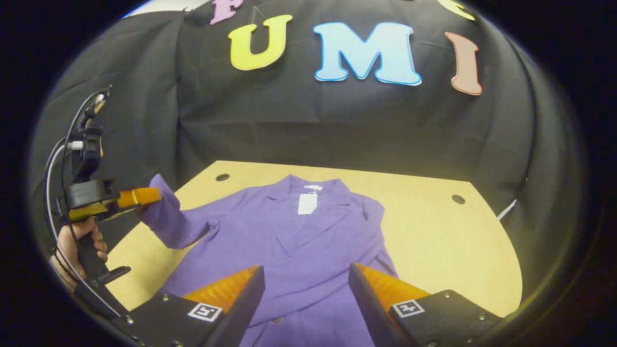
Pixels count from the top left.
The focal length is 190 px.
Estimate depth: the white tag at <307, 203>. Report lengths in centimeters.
47.6 centimetres
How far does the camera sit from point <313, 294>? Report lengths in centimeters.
22.7 centimetres
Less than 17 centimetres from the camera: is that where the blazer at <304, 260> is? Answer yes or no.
No
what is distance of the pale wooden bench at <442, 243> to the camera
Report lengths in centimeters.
31.0 centimetres
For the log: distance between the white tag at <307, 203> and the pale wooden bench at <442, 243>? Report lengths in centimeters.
36.0 centimetres
